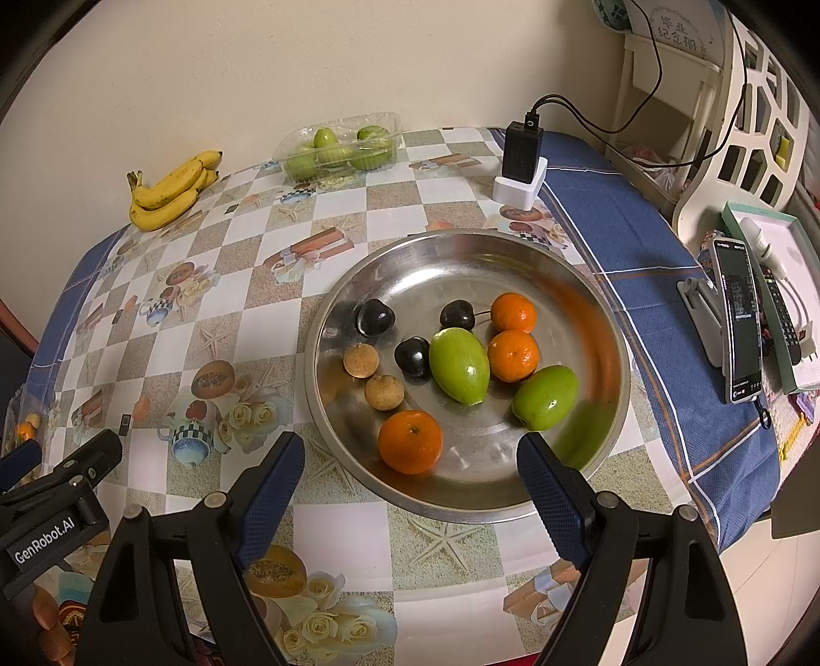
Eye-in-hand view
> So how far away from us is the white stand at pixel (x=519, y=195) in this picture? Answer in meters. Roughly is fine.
Roughly 0.32 meters from the viewpoint.
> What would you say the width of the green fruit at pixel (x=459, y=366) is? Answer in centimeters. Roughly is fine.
Somewhere near 4 centimeters.
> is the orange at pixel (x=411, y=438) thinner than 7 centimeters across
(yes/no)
Yes.
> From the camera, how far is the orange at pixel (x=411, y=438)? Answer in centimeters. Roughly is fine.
About 18 centimeters.
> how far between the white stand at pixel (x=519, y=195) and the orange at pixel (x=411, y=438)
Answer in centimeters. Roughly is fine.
Roughly 30 centimeters in a straight line.
